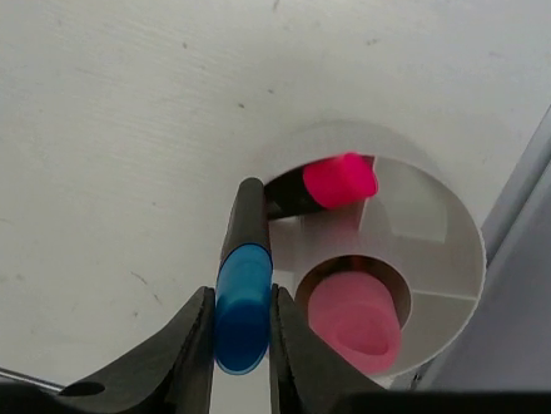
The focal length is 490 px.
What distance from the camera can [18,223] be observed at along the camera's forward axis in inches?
14.88

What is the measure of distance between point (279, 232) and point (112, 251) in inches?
5.98

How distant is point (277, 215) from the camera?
28.4cm

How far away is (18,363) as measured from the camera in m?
0.434

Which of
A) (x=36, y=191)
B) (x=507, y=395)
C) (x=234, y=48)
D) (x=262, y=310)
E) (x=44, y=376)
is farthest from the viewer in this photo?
(x=44, y=376)

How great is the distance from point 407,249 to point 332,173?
0.107m

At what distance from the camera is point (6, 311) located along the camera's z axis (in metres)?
0.412

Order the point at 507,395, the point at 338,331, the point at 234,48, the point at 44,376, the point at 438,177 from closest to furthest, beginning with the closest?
the point at 507,395
the point at 338,331
the point at 438,177
the point at 234,48
the point at 44,376

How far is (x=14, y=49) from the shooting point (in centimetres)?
32.8

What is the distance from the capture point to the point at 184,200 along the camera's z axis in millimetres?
363

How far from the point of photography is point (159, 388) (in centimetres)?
7.2

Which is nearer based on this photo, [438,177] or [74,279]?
[438,177]

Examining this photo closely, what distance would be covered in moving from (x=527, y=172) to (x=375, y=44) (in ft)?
0.487

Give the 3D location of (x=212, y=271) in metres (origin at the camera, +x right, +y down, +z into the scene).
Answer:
(-0.050, 0.051, 0.386)

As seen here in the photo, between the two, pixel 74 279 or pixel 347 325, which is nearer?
pixel 347 325

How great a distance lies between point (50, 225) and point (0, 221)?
4.1 cm

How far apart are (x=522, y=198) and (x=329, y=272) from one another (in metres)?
0.205

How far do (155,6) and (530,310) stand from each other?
33.9cm

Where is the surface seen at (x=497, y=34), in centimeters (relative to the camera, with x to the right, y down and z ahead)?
(13.7, -10.6, 31.1)

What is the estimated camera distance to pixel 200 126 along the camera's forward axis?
34.2 centimetres

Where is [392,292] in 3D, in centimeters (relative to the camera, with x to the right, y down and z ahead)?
(6.0, 4.4, 25.0)

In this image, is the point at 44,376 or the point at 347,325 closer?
the point at 347,325

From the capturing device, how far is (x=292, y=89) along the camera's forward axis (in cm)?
32.9
